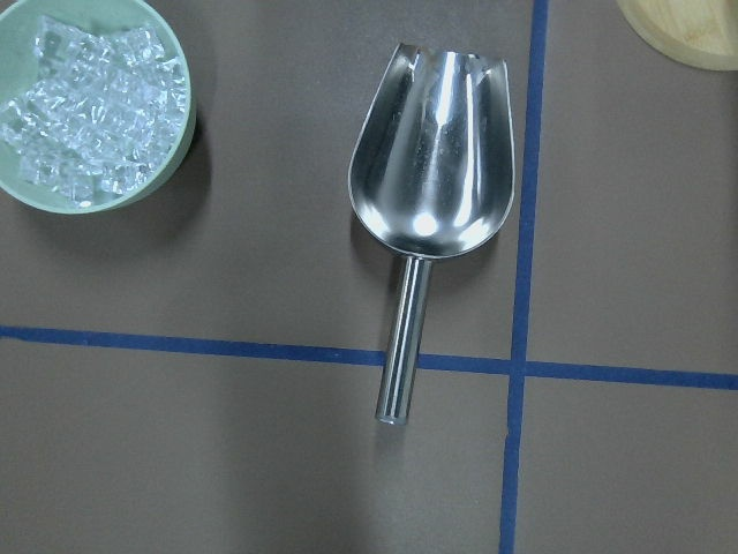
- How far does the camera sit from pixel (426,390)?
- 0.347 meters.
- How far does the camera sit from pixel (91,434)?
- 0.355 meters.
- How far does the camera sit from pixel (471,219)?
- 0.318 meters.
